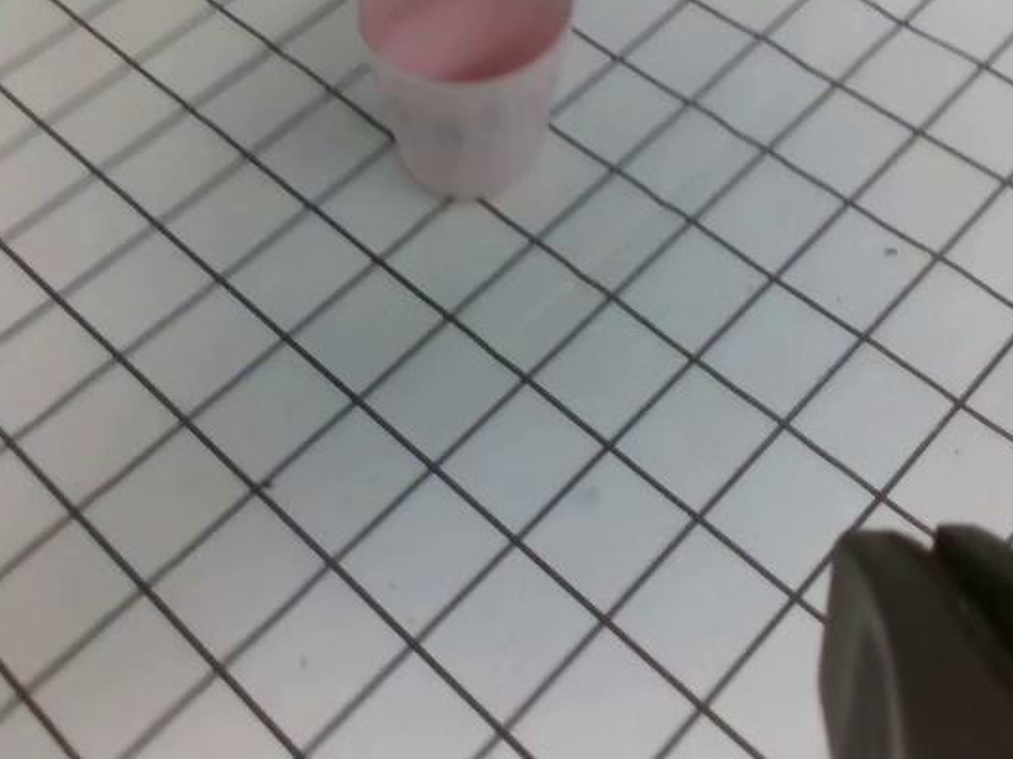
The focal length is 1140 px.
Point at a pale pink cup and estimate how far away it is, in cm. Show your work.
Location: (466, 57)
Edge pixels: (376, 71), (560, 68)
Size in pixels = √((560 - 376)² + (71 - 68)²) = 184 px
Actual size ≈ 6.5 cm
Distance from the camera = focal length · actual size / size in pixels = 1140 · 6.5 / 184 = 40.3 cm
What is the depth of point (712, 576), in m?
0.39
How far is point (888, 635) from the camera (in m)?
0.09
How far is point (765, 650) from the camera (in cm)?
37.4
